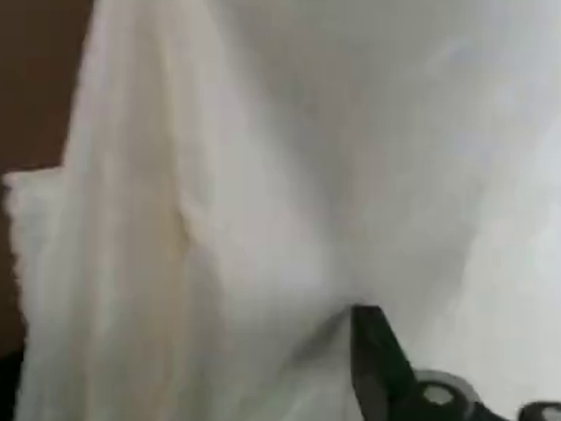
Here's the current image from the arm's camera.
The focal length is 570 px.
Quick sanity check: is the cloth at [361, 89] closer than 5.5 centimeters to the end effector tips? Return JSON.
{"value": false}
